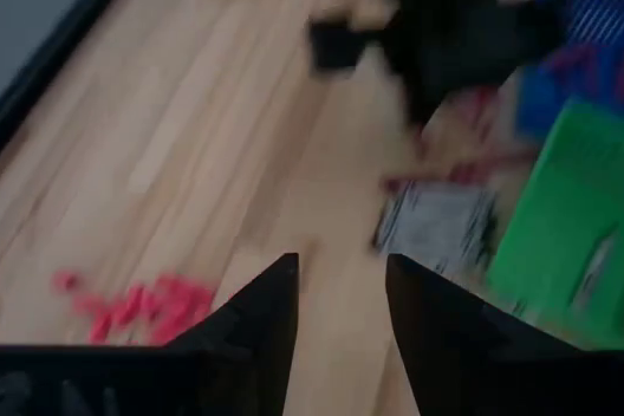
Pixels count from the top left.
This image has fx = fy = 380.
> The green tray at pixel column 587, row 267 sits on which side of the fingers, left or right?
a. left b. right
b
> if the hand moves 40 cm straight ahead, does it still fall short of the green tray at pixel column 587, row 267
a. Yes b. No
b
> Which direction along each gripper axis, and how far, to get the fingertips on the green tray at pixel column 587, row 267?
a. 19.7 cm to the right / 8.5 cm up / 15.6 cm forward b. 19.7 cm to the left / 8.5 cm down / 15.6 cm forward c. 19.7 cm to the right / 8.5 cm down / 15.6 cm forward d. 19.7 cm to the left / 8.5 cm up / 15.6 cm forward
c
